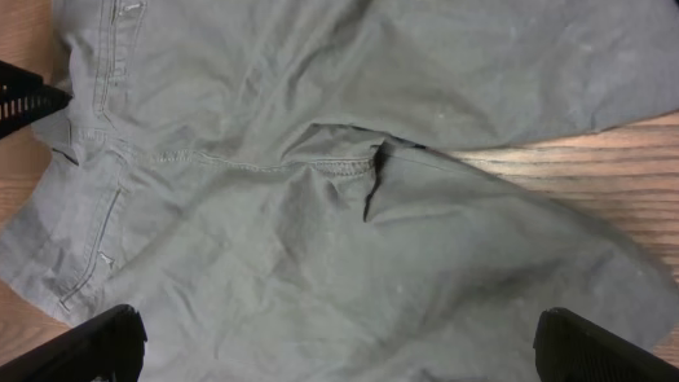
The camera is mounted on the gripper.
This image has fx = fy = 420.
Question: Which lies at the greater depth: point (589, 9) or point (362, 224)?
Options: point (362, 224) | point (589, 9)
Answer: point (362, 224)

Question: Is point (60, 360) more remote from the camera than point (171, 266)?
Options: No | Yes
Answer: No

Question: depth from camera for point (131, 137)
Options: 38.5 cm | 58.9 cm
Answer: 38.5 cm

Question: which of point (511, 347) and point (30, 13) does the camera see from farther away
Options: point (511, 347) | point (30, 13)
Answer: point (30, 13)

